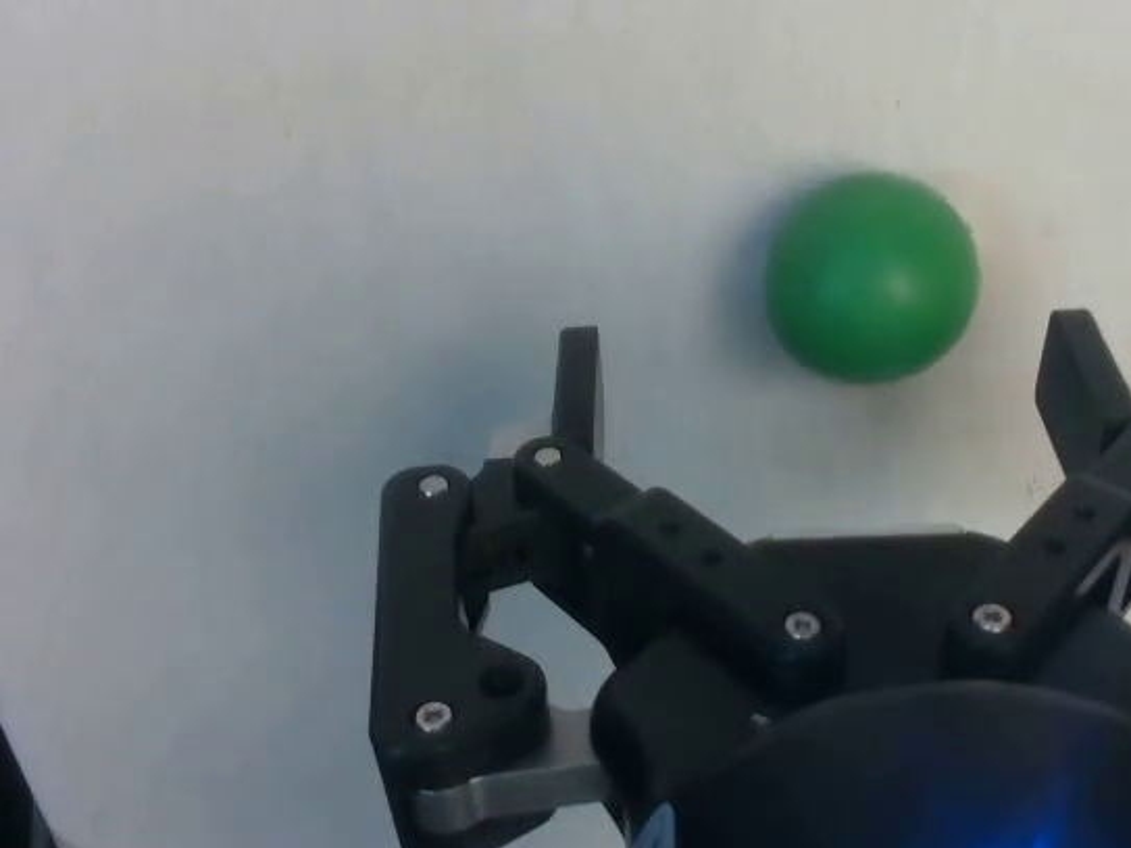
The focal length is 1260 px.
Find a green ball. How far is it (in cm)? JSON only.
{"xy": [871, 276], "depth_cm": 25.0}
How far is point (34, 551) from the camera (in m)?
0.355
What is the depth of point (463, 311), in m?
0.302
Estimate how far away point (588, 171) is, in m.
0.279
